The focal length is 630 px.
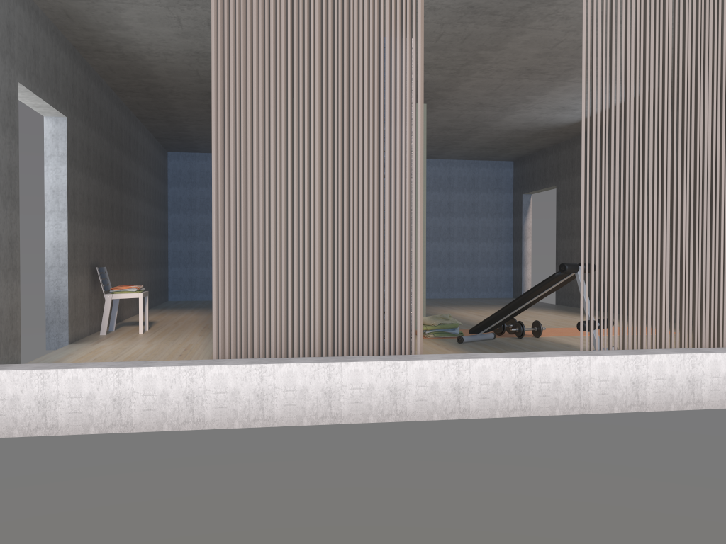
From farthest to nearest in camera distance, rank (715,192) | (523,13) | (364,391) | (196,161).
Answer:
(196,161) > (523,13) > (715,192) > (364,391)

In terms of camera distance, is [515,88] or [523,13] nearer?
[523,13]

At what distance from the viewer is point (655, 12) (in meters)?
3.62

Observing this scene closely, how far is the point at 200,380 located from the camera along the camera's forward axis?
3033mm

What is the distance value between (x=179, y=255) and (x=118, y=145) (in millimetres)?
4259

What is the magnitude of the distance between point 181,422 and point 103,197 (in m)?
4.69

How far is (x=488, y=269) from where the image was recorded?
12.7 m

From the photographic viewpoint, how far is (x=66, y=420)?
9.65 feet

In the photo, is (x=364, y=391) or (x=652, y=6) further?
(x=652, y=6)

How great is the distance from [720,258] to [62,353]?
488 centimetres

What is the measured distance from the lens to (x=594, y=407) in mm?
3357

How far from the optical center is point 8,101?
14.3 feet

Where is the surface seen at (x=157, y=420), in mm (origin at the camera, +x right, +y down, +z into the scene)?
(-984, 710, 3004)

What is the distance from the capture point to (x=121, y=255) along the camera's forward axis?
25.7ft

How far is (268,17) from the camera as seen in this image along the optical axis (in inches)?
128

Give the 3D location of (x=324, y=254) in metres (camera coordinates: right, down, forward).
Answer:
(-0.20, -0.09, 3.32)

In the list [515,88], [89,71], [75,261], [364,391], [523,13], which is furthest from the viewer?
[515,88]

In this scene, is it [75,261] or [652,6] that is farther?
[75,261]

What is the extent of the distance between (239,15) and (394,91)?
89 cm

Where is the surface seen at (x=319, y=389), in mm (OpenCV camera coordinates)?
(-217, 583, 3125)

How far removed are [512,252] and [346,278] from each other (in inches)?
390

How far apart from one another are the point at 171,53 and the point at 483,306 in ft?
21.0

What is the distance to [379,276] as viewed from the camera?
342cm
